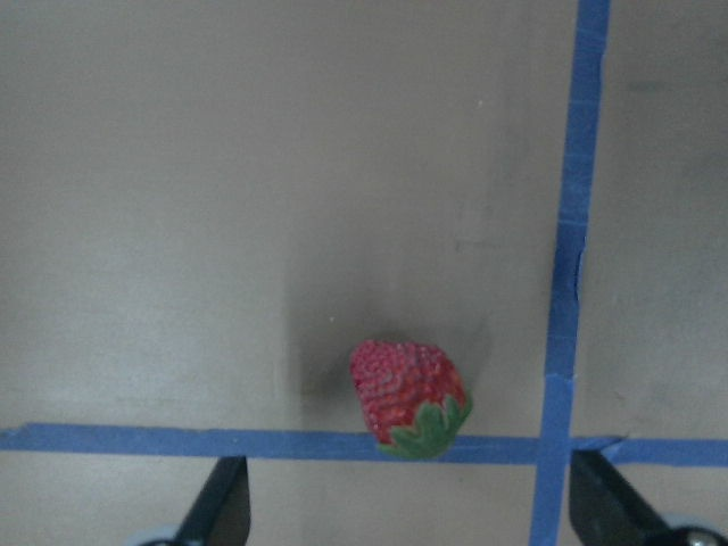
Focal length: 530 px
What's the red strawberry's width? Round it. 3 cm
